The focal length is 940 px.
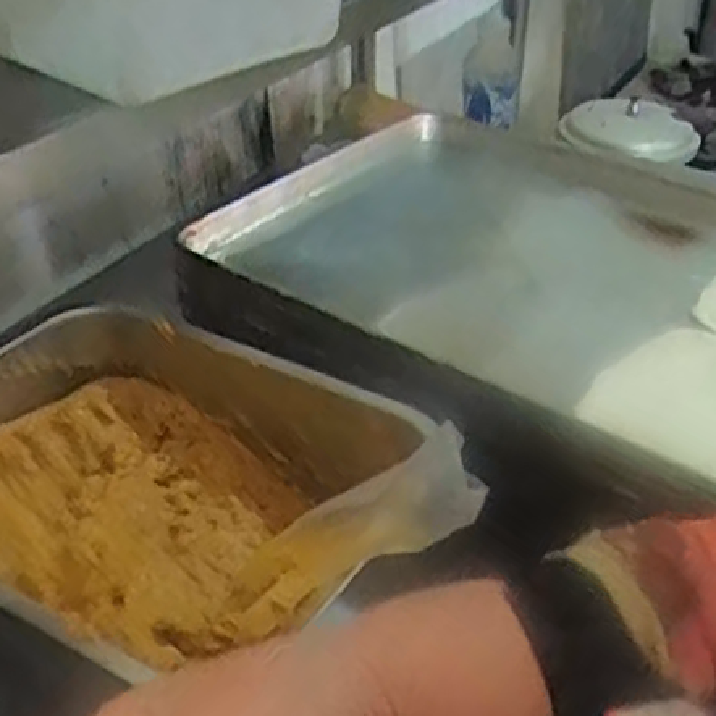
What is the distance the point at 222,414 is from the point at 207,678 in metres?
0.484

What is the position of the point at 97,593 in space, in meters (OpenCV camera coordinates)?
(-0.158, 0.144, 0.571)

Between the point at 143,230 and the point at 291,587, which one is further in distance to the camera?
the point at 143,230

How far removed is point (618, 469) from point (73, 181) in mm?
748

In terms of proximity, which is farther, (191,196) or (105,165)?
(191,196)

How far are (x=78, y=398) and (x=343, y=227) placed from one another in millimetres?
340

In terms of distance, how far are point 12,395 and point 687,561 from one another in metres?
0.562

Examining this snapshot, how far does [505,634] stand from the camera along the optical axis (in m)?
0.288

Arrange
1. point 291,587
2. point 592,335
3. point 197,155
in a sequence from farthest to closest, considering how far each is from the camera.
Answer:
point 197,155 > point 592,335 > point 291,587

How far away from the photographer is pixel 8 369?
71.6 centimetres

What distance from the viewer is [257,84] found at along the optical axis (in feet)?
4.185

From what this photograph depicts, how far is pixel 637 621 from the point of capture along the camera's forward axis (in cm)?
28.4

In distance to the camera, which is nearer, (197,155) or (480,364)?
(480,364)

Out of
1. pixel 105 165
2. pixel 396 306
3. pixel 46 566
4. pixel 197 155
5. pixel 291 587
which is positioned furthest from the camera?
pixel 197 155

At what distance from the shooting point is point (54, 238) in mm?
1093

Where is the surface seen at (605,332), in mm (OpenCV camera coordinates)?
(217, -23, 820)

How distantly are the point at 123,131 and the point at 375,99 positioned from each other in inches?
16.60

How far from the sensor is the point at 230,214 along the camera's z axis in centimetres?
89.5

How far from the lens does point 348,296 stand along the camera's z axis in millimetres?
937

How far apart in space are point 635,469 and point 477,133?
575 millimetres

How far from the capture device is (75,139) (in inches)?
43.01

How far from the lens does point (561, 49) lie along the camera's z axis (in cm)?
220.5

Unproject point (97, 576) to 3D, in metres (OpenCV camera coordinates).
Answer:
(-0.159, 0.134, 0.575)
